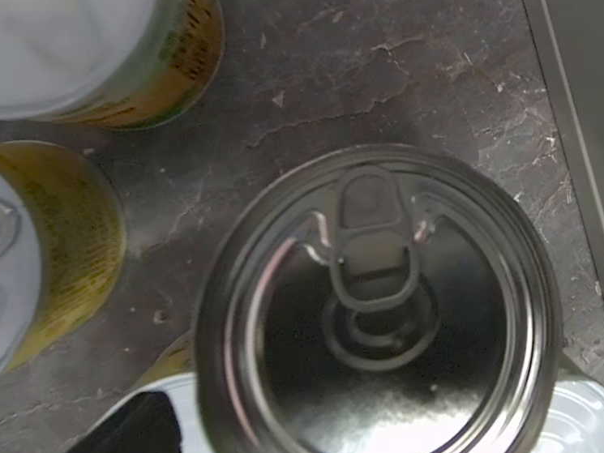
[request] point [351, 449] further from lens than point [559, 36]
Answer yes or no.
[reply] No
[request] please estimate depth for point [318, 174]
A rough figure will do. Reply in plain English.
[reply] Point [318, 174] sits about 13 centimetres away.
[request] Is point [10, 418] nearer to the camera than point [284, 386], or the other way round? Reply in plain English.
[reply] I'd say point [284, 386].
